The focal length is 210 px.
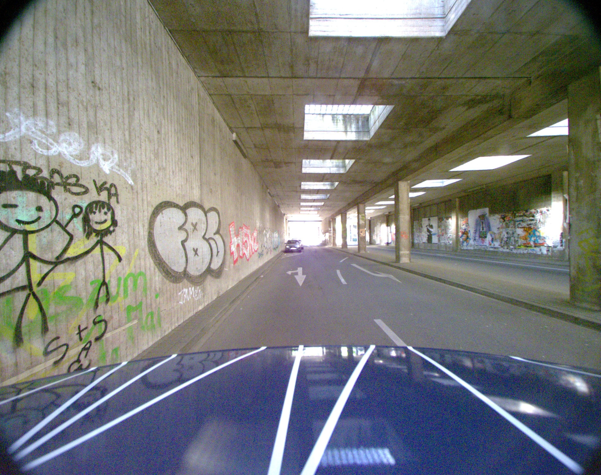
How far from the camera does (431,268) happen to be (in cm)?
925

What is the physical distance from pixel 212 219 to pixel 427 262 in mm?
12038

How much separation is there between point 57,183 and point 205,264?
3016mm

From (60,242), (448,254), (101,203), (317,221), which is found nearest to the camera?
(60,242)

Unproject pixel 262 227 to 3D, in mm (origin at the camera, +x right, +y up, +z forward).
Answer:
(-2254, 680, 12054)

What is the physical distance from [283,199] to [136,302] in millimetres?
16066

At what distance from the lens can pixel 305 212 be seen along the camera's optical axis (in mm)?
29976

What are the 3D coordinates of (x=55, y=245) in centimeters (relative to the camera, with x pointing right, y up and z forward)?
(-217, -5, 186)

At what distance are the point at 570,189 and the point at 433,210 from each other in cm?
1928

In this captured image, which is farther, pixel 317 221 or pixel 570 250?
pixel 317 221

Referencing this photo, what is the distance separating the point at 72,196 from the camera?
6.58 feet

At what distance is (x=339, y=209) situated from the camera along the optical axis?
25.3 metres

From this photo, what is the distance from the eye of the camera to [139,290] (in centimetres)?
281

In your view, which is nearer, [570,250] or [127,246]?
[127,246]

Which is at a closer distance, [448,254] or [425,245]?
[448,254]

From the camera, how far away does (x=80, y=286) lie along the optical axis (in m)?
2.05

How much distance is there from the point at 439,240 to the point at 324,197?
39.1ft

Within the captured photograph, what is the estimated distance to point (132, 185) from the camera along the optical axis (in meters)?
2.74

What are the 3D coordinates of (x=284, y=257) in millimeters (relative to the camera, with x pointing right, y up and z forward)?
(-1477, -1514, 18475)

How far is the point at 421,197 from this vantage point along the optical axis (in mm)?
18698

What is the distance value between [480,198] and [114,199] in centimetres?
2033

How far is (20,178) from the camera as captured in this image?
1.63 meters

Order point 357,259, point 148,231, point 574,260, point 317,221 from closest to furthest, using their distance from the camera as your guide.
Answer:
1. point 148,231
2. point 574,260
3. point 357,259
4. point 317,221
